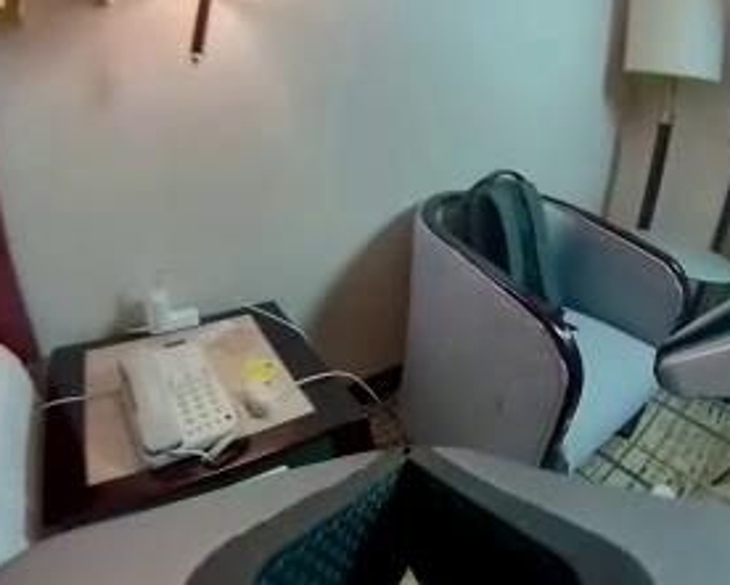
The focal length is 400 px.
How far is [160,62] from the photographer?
2.120 ft

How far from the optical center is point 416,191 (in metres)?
1.125

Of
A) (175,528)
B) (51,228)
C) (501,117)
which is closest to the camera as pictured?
(175,528)

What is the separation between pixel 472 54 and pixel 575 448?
1.085m

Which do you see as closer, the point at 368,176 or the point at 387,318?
the point at 368,176

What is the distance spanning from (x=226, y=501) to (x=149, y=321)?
33.24 inches

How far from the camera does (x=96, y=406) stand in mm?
623

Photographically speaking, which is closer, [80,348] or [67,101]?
[67,101]

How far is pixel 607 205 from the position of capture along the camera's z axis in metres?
1.892

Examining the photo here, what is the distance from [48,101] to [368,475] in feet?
2.724

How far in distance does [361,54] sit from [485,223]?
52.7 centimetres

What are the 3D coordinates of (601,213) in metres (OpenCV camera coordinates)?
(1.266, -0.407, 1.897)

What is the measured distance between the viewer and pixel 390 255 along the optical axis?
117.6 centimetres

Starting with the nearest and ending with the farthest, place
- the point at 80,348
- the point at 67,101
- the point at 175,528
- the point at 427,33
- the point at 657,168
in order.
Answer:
the point at 175,528 < the point at 67,101 < the point at 80,348 < the point at 427,33 < the point at 657,168

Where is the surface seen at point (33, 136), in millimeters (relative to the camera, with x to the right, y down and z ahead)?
(-606, -262, 583)

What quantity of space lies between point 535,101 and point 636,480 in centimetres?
133.0

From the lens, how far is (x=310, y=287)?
106.4cm

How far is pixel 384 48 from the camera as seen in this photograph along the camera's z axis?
87.6 cm

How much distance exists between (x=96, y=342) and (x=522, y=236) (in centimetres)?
105.2

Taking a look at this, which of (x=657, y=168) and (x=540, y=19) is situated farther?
(x=657, y=168)

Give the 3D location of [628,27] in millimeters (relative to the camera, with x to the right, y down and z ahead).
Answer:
(1159, -1158, 1320)

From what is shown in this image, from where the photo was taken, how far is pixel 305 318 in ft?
3.608

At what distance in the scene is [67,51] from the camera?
55.1cm
